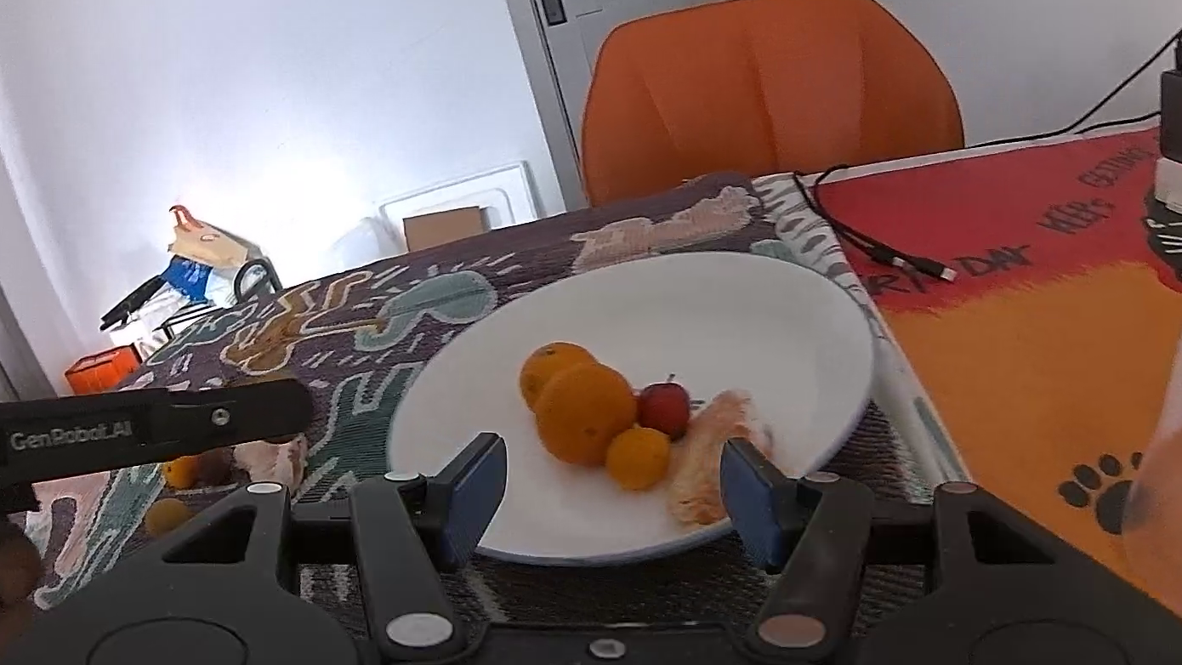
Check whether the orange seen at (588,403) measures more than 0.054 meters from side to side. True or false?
False.

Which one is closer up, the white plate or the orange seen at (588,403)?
The orange.

